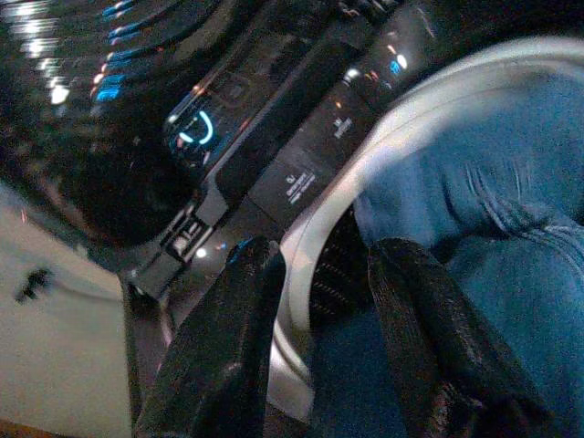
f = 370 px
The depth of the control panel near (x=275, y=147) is 397 millimeters.
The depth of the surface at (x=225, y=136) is 379 millimeters.
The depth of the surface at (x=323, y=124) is 400 millimeters.
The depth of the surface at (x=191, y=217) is 376 millimeters.
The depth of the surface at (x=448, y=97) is 356 millimeters.
